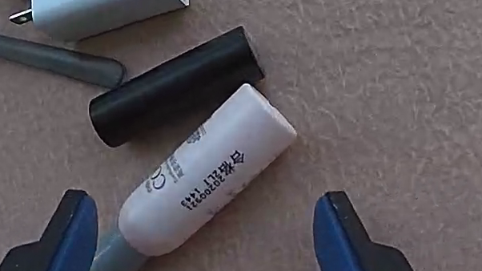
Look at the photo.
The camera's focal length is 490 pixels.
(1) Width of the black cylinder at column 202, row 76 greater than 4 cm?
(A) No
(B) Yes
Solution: A
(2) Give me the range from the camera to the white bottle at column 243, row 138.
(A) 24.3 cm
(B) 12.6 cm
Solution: B
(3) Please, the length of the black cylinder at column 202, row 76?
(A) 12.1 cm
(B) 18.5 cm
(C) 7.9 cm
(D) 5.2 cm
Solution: D
